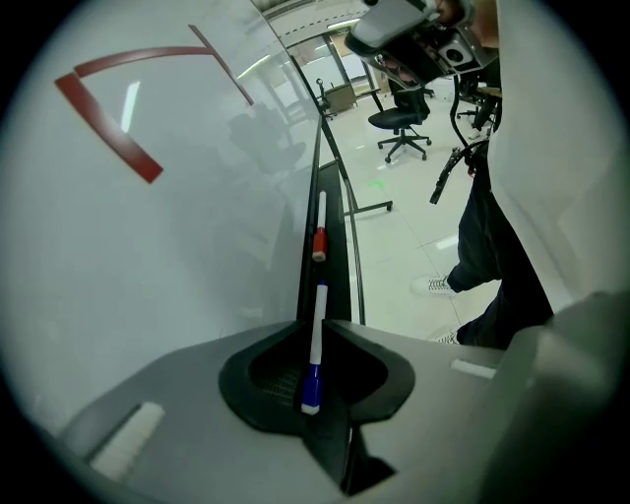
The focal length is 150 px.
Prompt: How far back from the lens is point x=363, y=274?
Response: About 950 mm

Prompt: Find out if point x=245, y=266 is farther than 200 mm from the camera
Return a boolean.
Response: False

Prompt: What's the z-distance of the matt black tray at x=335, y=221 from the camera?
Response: About 179 mm

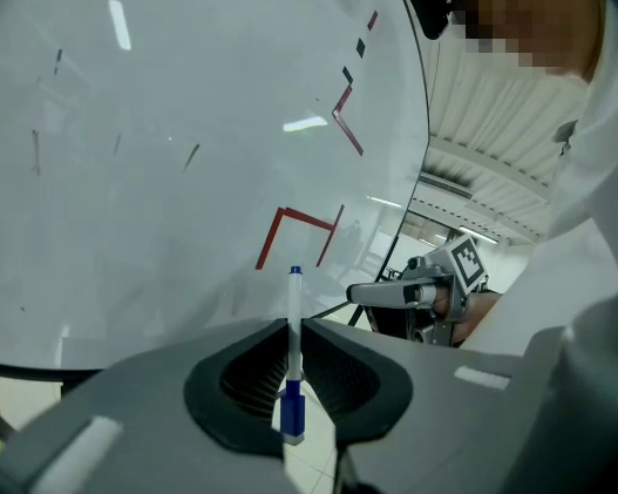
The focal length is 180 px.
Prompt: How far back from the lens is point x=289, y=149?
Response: About 171 mm

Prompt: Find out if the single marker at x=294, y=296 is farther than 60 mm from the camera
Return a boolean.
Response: True

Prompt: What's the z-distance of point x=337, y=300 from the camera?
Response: About 525 mm

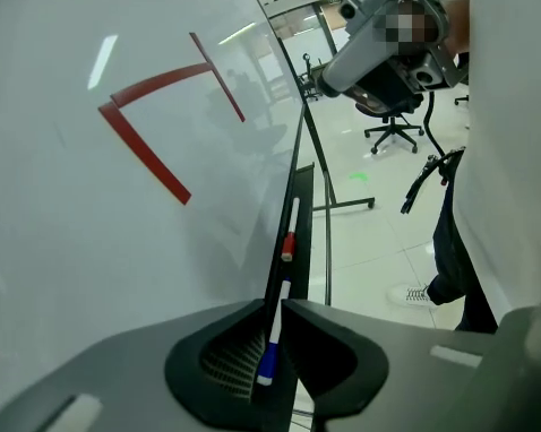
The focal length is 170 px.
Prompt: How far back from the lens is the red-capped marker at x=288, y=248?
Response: About 221 mm

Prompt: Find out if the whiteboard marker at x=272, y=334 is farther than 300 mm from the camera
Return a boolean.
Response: False

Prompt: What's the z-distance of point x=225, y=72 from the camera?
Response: About 176 mm

